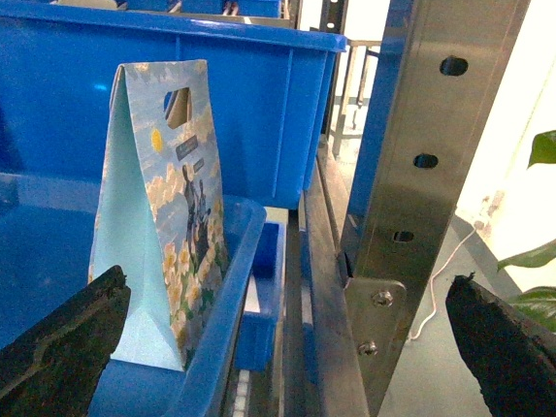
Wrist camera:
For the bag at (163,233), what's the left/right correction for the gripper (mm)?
53 mm to the left
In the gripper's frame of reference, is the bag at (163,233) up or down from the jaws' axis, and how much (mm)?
40 mm down
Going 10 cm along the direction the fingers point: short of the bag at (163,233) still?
No
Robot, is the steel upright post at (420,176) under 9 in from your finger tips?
Yes
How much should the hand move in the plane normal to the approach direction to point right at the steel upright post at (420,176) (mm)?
78 mm to the right, 26 mm down
